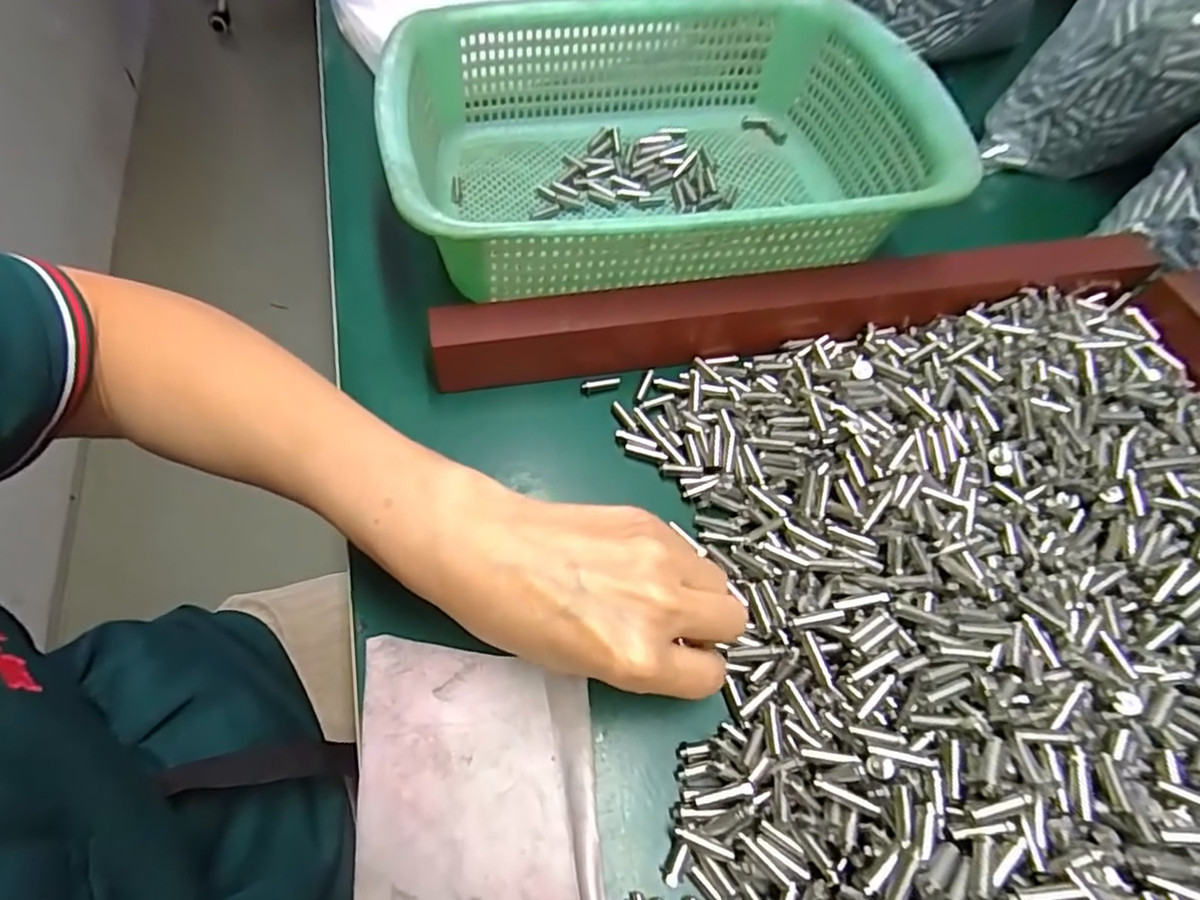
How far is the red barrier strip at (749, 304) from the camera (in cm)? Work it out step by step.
Endpoints: (432, 350), (1148, 272)
Real span ≈ 38.7 cm
Span in pixels = √((1148 - 432)² + (350 - 272)²) = 720 px
Focal length ≈ 610 px
Distance from the camera = focal length · real span / span in pixels = 610 · 38.7 / 720 = 32.8 cm
